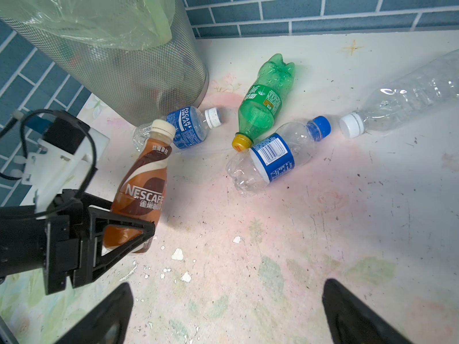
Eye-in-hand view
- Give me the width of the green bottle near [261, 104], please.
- 56 millimeters.
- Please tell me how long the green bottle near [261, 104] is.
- 161 millimeters.
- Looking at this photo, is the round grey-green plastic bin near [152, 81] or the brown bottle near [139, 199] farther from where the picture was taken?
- The round grey-green plastic bin.
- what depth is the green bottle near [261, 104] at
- 293 millimeters.
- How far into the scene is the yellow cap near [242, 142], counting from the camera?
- 299 millimeters.
